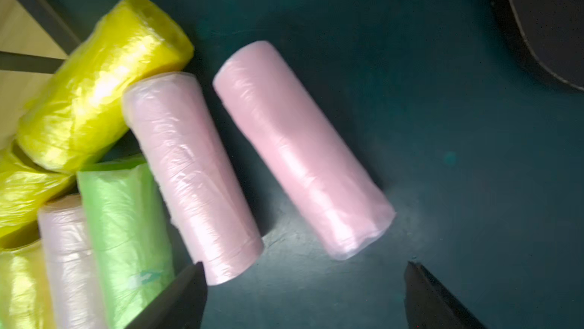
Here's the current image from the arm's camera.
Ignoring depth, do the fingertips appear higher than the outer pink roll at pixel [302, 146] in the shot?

No.

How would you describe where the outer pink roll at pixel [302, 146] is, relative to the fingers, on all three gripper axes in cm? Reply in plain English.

That's 0.1 centimetres to the right, 1.4 centimetres up and 7.3 centimetres forward.

